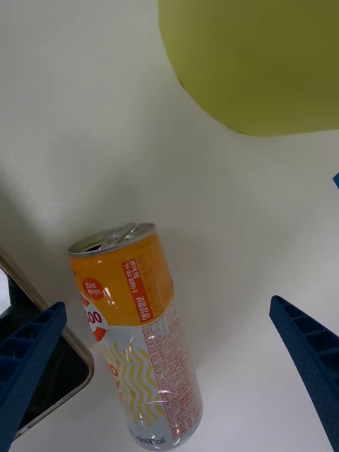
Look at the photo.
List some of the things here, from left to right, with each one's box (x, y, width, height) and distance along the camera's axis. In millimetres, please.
orange and silver can: [69, 223, 134, 228], 140 mm
yellow-green object: [159, 0, 180, 136], 114 mm

